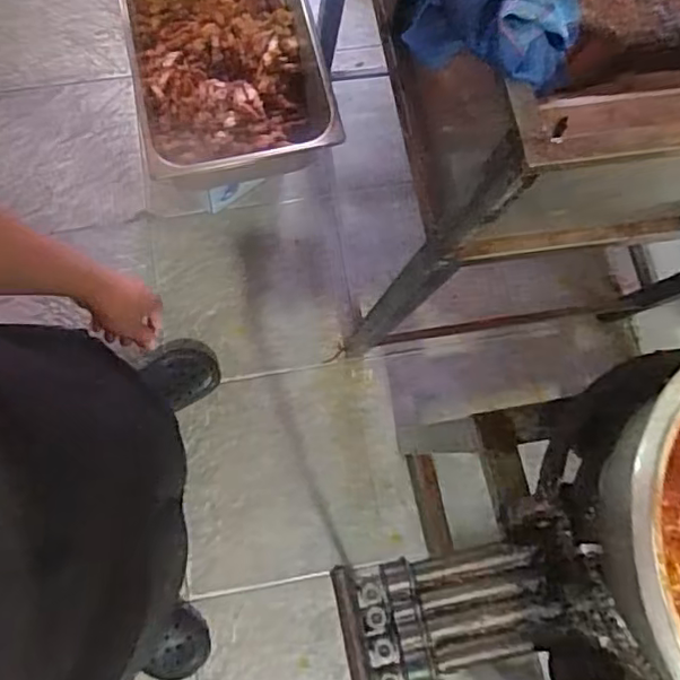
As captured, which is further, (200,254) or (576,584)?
(200,254)

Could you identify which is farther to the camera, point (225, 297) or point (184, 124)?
point (225, 297)

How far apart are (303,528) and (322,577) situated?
0.09m

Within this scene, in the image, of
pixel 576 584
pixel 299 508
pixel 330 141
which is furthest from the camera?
pixel 299 508

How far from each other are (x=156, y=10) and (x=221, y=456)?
900 millimetres

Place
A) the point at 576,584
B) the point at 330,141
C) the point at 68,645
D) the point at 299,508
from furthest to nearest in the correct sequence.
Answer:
the point at 299,508
the point at 330,141
the point at 576,584
the point at 68,645

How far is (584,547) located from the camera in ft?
2.76

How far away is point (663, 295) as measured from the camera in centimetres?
130.6

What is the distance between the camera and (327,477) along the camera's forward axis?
1412mm

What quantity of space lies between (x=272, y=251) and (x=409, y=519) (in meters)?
0.62

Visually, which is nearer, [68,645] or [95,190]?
[68,645]

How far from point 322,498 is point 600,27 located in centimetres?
101.8

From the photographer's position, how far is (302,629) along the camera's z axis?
135.3 cm

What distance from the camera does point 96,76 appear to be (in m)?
1.46

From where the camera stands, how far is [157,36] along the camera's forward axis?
1084 mm

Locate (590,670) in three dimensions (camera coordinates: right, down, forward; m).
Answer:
(0.270, 0.352, 0.842)

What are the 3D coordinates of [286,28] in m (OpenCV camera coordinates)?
(-0.101, -0.579, 1.106)

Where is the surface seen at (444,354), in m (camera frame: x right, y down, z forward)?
(0.218, 0.013, 1.478)

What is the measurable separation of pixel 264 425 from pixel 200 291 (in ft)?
1.05

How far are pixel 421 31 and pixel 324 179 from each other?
0.96 meters

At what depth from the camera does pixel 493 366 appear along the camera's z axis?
4.797 feet

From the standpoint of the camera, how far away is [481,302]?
5.035ft

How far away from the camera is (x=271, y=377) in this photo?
4.618 feet
